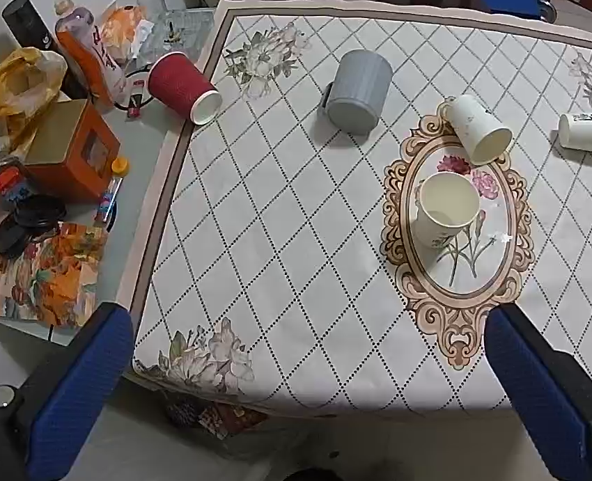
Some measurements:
camera range to the point at <259, 187> (centimetres)	59.9
the point at <340, 118> z-depth (centimetres)	59.1
the point at <253, 134> or the point at <504, 479> in front	point at <253, 134>
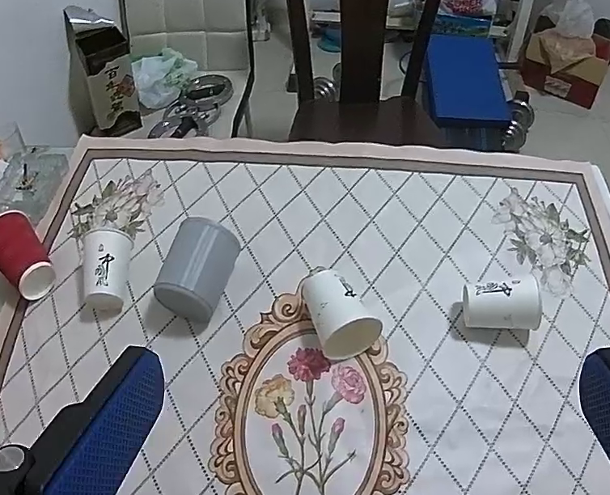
camera range to the point at <387, 374> (centimetres)	56.3
the point at <368, 428> z-depth (centimetres)	52.5
the point at <45, 250> or the point at <16, 400> in front	point at <16, 400>
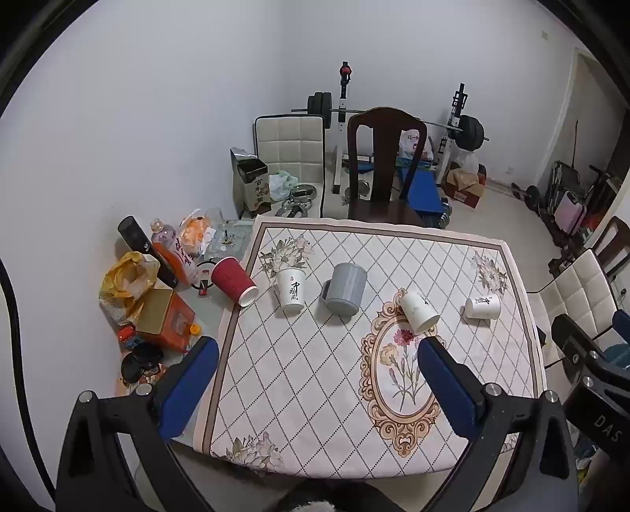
camera range to the point at <157, 409> (centimetres)	6.3
the point at <361, 195> z-depth (centimetres)	170.6
the point at <309, 357> or the point at <252, 164> in front	point at <309, 357>
